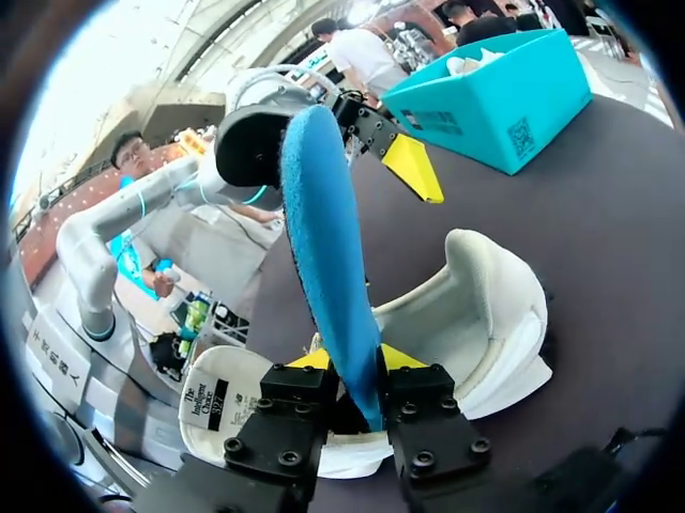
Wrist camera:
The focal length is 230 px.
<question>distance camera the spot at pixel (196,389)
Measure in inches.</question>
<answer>3.6</answer>
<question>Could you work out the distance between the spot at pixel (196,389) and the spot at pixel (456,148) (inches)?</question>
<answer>17.2</answer>
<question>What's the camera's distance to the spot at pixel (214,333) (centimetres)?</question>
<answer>165.1</answer>
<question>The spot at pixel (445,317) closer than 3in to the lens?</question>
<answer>No.</answer>
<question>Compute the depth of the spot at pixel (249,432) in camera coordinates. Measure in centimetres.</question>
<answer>4.8</answer>
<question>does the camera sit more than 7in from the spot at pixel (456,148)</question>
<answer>Yes.</answer>
